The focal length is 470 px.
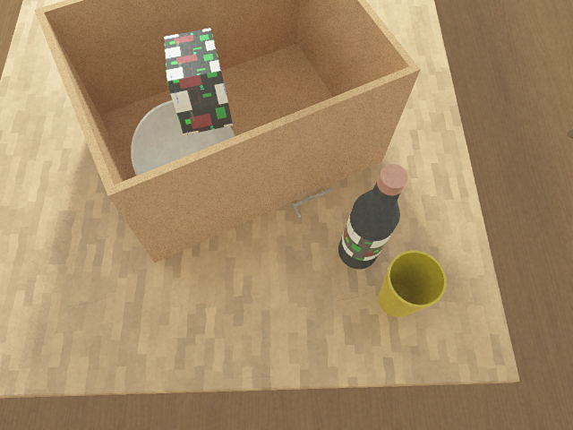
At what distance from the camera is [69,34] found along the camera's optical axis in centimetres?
64.4

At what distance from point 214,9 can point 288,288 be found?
0.444 meters

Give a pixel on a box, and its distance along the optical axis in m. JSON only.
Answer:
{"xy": [196, 81], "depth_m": 0.558}

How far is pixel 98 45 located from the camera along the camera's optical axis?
680mm

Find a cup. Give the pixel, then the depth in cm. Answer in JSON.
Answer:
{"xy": [412, 284], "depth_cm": 66.8}

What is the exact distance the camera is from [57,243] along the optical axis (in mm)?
703

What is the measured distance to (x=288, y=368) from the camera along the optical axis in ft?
2.093

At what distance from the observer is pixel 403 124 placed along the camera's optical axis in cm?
81.3

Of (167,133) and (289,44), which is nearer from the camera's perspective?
(167,133)

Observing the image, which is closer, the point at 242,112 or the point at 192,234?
the point at 192,234

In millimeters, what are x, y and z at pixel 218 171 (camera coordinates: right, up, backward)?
(-82, 52, -558)

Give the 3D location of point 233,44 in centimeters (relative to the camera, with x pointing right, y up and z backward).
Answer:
(-9.2, 29.4, -80.5)

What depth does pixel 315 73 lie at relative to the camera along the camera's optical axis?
851mm

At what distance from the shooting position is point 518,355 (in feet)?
4.307

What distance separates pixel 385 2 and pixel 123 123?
1.857ft

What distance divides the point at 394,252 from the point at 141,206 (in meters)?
0.380

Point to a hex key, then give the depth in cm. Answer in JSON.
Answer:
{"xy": [306, 200], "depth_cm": 74.0}

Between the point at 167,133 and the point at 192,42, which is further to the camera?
the point at 167,133

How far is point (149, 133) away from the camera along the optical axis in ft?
2.273

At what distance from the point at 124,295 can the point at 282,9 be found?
52.9 centimetres

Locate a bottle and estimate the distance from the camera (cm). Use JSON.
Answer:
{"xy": [372, 219], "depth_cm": 55.9}
